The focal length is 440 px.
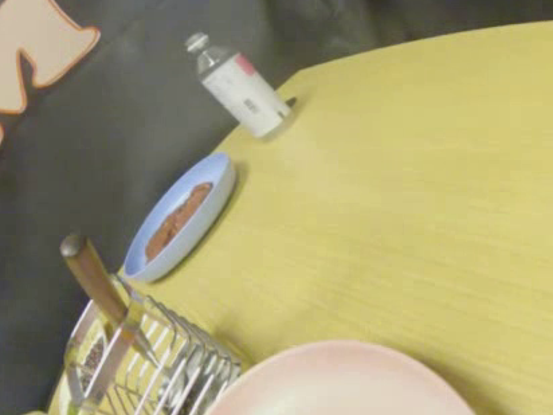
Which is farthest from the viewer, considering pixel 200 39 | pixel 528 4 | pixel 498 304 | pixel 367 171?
pixel 528 4

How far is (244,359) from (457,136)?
254mm

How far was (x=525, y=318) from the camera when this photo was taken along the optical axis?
0.553 feet

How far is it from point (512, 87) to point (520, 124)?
81 millimetres

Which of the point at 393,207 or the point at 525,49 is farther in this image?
the point at 525,49

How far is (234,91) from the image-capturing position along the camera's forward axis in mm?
574

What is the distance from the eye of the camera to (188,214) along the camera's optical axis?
0.580 m

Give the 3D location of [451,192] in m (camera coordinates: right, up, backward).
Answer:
(0.117, 0.013, -0.280)

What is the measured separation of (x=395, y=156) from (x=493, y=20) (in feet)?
2.567

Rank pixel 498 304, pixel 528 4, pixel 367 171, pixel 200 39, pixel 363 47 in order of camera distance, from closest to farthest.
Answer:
pixel 498 304
pixel 367 171
pixel 200 39
pixel 528 4
pixel 363 47

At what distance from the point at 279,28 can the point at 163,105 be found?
1.007 feet

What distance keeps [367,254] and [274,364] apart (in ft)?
0.352

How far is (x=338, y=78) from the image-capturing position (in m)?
0.719

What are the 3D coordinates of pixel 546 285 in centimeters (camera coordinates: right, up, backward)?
(12.6, -4.1, -17.4)

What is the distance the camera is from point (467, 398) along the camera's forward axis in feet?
0.523

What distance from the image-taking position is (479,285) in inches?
7.99

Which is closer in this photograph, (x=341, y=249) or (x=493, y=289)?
(x=493, y=289)

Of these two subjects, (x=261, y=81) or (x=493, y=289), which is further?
(x=261, y=81)

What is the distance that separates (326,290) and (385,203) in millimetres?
88

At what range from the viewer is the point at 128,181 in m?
0.867

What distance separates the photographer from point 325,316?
0.269m

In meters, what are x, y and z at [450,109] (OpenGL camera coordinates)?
(0.153, 0.110, -0.385)

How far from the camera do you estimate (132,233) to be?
0.886 metres
